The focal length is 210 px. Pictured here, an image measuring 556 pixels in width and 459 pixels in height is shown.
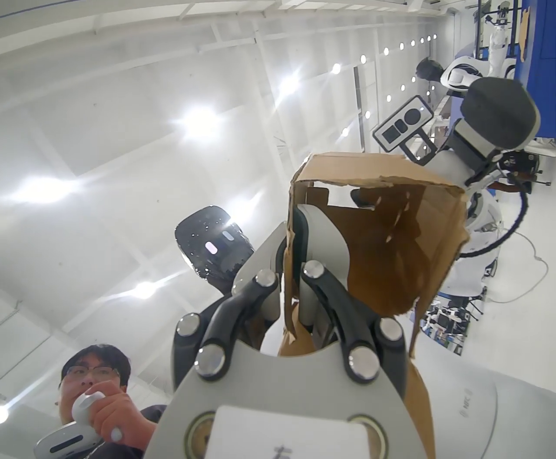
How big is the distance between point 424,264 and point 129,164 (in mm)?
4195

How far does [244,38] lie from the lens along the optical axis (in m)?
3.675

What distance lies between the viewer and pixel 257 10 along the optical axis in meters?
3.662

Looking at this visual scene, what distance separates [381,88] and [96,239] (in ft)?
24.567

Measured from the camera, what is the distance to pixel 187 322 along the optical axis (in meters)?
0.071

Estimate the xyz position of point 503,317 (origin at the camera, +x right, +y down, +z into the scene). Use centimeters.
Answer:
(270.8, 128.1, 247.0)

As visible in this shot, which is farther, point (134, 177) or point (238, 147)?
point (238, 147)

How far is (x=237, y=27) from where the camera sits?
11.683 ft

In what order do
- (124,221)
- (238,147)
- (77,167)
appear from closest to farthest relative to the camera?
(77,167) → (124,221) → (238,147)

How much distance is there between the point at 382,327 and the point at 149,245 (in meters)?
4.469

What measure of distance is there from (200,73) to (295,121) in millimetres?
2106

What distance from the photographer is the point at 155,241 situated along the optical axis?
146.29 inches

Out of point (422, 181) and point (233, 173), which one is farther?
point (233, 173)

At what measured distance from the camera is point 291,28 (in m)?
4.102

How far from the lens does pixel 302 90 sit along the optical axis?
454.9cm

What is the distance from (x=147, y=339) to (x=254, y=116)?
4992 millimetres

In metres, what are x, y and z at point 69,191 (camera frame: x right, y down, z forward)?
(-3.349, -0.385, 2.849)

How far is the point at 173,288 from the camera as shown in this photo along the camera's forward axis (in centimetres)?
397.8

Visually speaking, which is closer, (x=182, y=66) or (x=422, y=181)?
(x=422, y=181)

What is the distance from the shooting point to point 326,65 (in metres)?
4.719

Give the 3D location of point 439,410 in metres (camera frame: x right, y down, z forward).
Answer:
(0.206, 0.267, 0.261)

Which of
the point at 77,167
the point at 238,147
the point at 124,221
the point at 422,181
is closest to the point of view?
the point at 422,181

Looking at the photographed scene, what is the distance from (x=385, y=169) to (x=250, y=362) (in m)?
0.107
